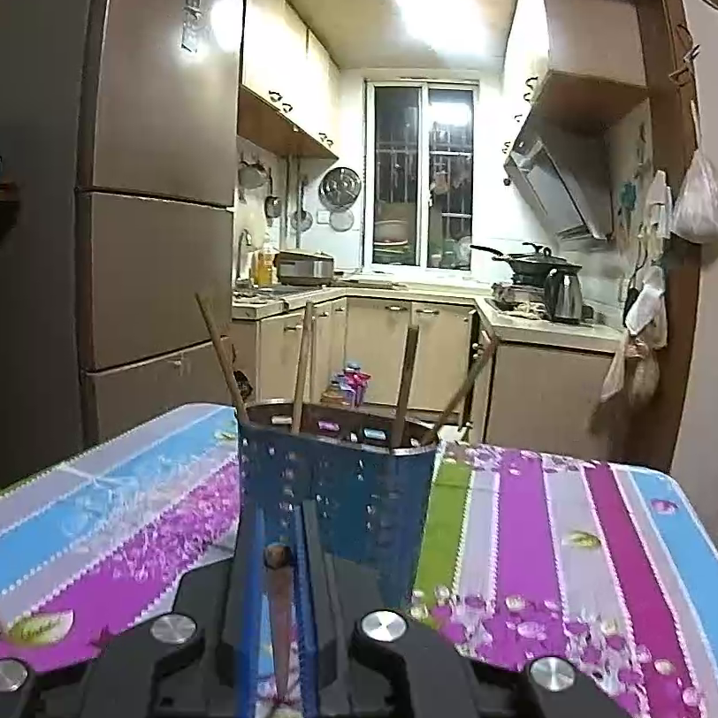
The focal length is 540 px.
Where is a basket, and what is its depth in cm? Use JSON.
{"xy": [366, 488], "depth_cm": 35.8}
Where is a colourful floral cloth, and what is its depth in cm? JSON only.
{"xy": [592, 564], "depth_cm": 43.6}
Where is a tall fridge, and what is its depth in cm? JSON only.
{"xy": [96, 73], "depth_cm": 86.7}
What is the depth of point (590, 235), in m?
2.070
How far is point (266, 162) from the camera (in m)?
3.165
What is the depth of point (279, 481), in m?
0.388
